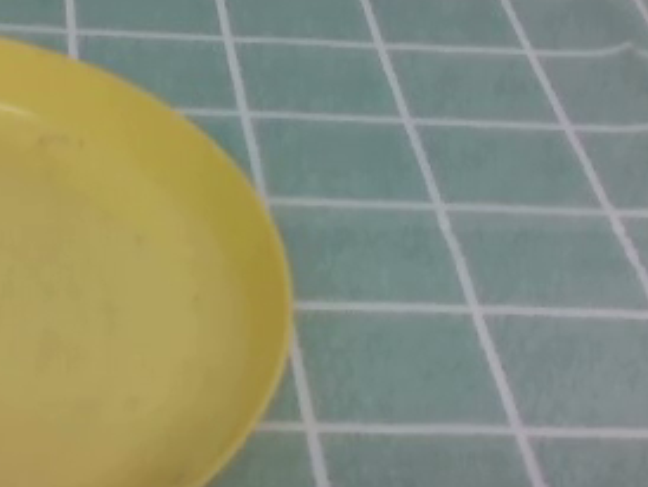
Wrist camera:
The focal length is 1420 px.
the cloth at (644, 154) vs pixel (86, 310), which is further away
The cloth at (644, 154)
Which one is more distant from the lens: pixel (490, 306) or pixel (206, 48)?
Pixel (206, 48)
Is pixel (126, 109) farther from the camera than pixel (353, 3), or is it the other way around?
Pixel (353, 3)
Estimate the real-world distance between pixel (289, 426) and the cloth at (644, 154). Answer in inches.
~6.4 in
